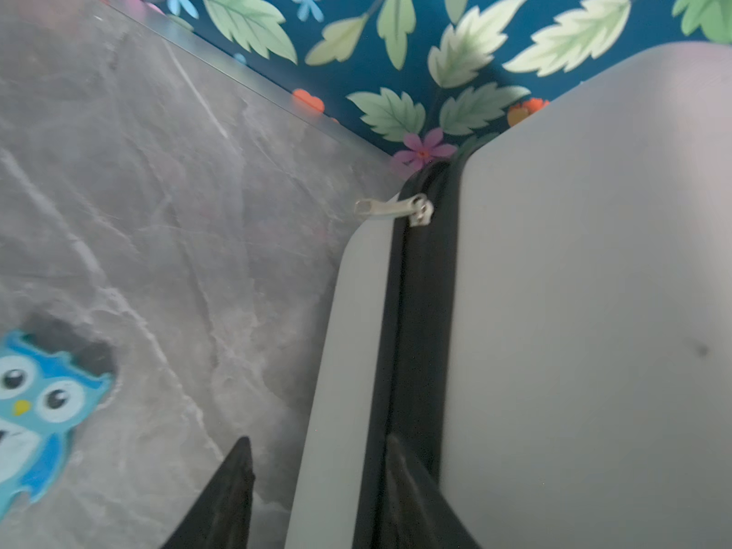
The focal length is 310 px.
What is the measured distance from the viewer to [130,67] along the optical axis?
0.202m

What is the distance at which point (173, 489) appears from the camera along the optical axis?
0.517 feet

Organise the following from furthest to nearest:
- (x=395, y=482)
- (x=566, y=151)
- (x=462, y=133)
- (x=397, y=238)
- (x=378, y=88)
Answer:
(x=462, y=133)
(x=378, y=88)
(x=397, y=238)
(x=566, y=151)
(x=395, y=482)

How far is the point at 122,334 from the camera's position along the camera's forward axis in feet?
0.526

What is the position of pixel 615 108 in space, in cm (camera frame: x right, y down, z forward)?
(8.7, -5.5, 12.2)

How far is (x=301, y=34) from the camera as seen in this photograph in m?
0.240

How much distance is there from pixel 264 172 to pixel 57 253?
0.143m

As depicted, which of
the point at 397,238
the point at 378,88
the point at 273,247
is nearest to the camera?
the point at 397,238

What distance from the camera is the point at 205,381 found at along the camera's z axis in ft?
0.589

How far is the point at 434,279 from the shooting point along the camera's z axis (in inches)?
5.76

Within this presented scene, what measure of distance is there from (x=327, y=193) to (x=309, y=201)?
0.020 meters

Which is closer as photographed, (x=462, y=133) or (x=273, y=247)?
(x=273, y=247)

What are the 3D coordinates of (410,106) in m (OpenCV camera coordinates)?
(0.038, -0.142, 0.286)

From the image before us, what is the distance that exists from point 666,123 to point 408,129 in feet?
0.727

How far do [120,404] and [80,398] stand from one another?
0.021m

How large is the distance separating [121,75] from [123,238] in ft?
0.380

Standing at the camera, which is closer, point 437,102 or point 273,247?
point 273,247

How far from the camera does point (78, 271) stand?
15.5 centimetres

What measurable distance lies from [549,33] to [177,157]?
27.3 cm

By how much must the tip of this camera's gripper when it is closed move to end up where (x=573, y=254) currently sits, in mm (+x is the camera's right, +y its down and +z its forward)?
(82, -58, 20)

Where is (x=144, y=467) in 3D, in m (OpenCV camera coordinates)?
(-0.121, 0.099, 0.152)

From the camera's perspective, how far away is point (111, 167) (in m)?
0.178

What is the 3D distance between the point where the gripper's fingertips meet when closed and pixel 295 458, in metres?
0.129

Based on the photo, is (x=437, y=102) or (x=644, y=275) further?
(x=437, y=102)

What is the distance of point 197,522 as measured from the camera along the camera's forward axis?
0.061 meters

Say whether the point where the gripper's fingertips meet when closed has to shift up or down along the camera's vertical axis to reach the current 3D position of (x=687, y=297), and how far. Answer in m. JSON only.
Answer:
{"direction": "up", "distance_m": 0.046}

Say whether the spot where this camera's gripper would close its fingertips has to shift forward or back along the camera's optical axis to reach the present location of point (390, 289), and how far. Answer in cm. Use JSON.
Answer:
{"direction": "forward", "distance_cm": 6.7}
